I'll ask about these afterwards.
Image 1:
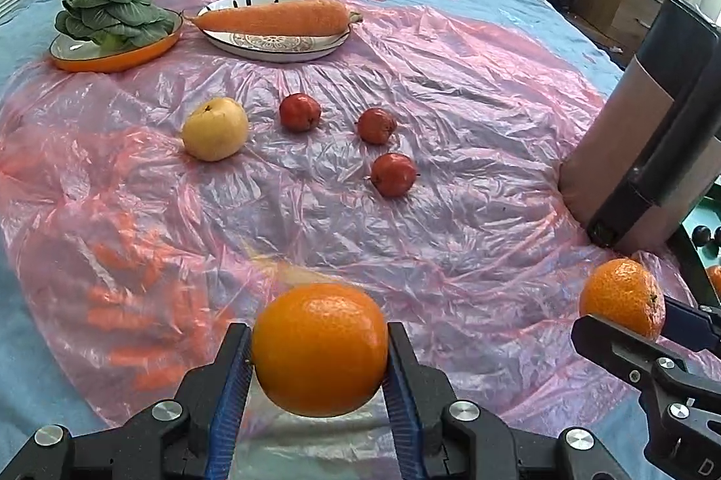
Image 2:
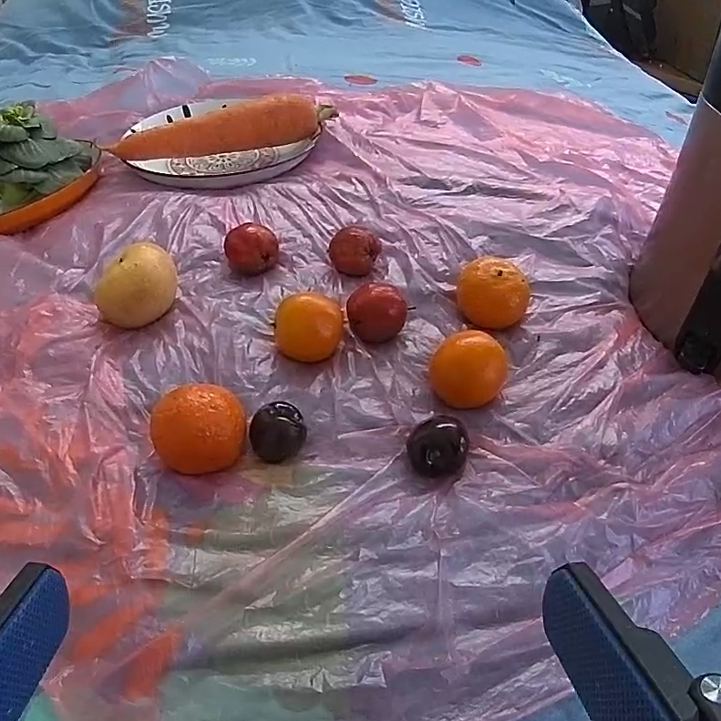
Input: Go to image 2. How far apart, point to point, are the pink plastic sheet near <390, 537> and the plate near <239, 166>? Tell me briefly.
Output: It's about 355 millimetres.
